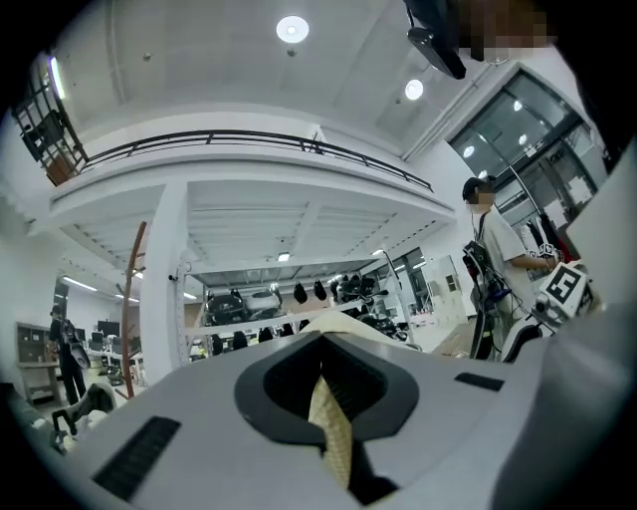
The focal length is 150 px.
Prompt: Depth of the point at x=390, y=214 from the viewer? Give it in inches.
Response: 117.5

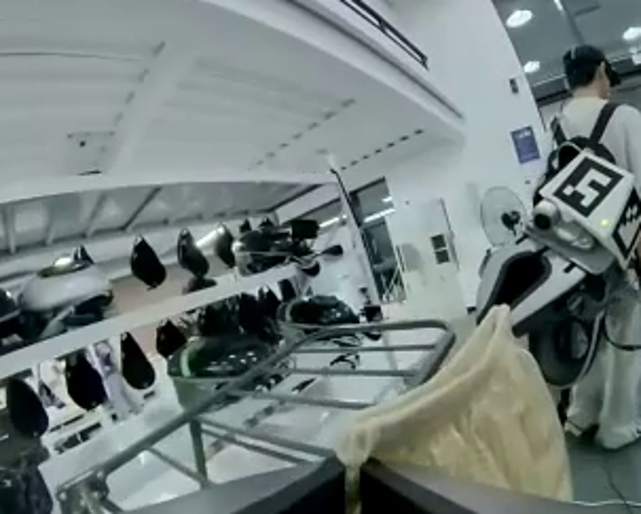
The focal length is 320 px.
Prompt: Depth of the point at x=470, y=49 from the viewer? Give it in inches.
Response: 157.6

